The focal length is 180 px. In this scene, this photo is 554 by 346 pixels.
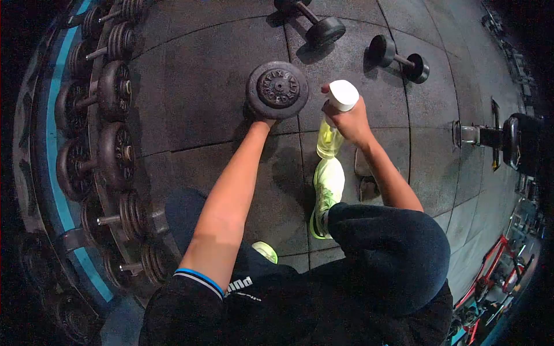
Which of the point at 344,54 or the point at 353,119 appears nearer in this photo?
the point at 353,119

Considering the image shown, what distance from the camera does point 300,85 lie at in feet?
1.20

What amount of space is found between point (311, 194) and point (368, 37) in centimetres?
70.4

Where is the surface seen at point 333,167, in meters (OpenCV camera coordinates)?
(0.186, -0.030, 0.575)

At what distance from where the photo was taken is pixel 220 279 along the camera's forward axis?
0.719 ft

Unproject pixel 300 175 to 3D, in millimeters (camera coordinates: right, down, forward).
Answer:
(83, -5, 638)

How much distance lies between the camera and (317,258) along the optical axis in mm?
728

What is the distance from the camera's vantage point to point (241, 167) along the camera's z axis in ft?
1.09

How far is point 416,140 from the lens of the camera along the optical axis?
2.001 ft

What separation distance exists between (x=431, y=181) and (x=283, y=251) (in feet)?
2.67

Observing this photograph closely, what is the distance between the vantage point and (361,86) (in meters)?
0.56

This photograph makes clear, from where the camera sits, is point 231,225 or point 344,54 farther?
point 344,54

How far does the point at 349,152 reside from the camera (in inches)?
24.79

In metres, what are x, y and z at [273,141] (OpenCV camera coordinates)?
(-0.013, -0.122, 0.612)

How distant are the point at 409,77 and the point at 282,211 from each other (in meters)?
0.81

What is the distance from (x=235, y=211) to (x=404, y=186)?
33.8 centimetres

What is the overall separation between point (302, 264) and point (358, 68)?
854 millimetres

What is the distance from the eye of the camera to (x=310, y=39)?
50.8cm

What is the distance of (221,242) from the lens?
24.7 centimetres

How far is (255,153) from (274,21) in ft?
1.88
